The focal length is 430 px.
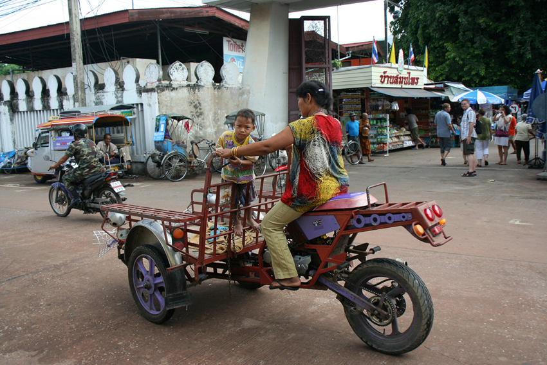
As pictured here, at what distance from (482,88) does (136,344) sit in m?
24.2

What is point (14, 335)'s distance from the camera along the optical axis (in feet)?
10.9

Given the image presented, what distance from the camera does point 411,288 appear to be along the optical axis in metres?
2.60

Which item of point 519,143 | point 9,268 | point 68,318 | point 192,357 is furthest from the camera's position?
point 519,143

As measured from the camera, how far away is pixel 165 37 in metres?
18.3

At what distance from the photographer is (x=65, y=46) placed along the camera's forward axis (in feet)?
63.7

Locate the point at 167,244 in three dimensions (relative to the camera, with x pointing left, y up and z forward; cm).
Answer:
(81, -47, 328)

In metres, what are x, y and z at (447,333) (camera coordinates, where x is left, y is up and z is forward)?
(-1.24, -1.07, 3.06)

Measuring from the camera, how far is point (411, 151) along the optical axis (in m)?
18.0

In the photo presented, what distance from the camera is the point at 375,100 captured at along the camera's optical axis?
726 inches

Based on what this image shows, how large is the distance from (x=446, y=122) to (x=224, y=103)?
266 inches

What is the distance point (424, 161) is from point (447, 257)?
9759mm

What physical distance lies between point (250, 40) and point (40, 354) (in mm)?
12109

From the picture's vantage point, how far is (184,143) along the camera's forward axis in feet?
43.6

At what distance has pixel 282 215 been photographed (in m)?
2.95

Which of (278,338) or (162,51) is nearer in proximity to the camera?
(278,338)

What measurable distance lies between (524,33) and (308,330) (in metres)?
23.1

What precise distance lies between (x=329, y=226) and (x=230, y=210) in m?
0.78

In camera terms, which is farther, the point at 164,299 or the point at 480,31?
the point at 480,31

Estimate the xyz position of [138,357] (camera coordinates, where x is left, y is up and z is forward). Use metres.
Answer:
(0.92, -1.19, 2.92)

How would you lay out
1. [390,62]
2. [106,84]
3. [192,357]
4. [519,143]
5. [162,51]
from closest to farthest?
[192,357]
[519,143]
[106,84]
[390,62]
[162,51]

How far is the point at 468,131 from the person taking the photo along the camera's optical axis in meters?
10.5
